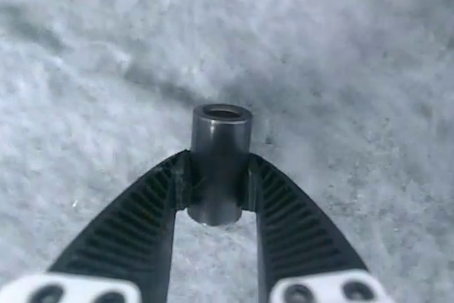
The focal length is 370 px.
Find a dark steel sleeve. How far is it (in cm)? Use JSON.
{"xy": [222, 127], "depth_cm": 10.9}
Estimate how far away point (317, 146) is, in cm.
13.4
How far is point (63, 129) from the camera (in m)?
0.129
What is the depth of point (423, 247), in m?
0.148
